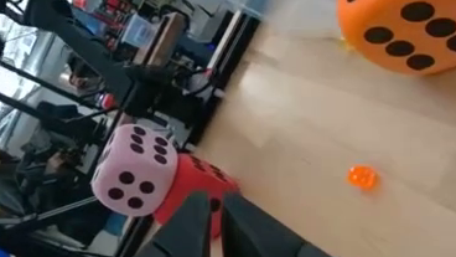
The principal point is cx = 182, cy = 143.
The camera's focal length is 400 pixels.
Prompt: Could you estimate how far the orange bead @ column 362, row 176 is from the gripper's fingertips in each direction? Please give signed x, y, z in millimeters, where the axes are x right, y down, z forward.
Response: (121, 9, 182)

